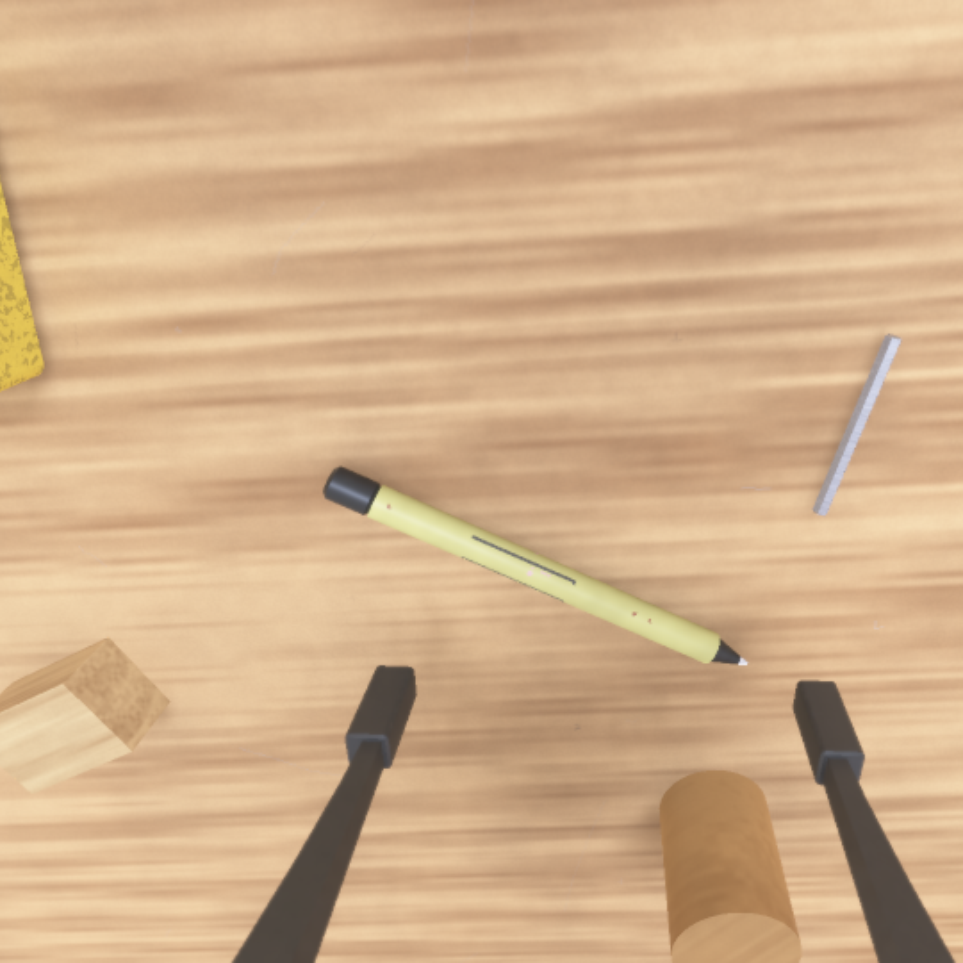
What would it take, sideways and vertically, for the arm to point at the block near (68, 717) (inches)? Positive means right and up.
(-5.2, -1.0)
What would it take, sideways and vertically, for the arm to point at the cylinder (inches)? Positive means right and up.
(1.2, -2.4)
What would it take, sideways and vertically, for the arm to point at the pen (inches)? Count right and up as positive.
(-0.7, 0.5)
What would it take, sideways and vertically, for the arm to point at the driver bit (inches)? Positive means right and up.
(2.1, 1.9)
